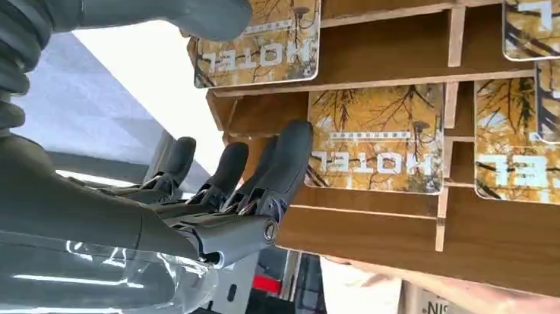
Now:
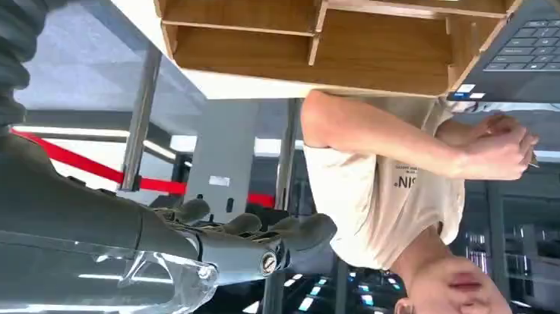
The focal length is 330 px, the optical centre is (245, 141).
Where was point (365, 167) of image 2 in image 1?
[389, 290]
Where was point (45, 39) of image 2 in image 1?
[75, 89]
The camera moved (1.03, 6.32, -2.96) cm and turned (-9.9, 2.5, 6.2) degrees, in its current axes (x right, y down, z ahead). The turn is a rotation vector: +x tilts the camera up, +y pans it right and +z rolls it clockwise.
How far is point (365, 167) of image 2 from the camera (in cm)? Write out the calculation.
Same point in image 1: (389, 290)
Lens distortion: small
With the camera's turn undone = (389, 290) rotated by (9.9, -2.5, -6.2) degrees = (376, 210)
Shift in y = 210 − 167 = 43 px
Pixels from centre = 210 − 141 = 69 px
Depth = (focal length × move down − pixels from centre × move ahead) / shift = (330 × 6.32 − 69 × (-2.96)) / 43 = (2085.6 − (-204.24)) / 43 = 2289.84 / 43 = 53.3 cm
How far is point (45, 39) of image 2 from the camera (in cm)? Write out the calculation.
Same point in image 1: (75, 89)
Lens distortion: small
With the camera's turn undone = (75, 89) rotated by (9.9, -2.5, -6.2) degrees = (41, 47)
Shift in y = 47 − 39 = 8 px, too small to triangulate
Depth ≈ 161.3 cm
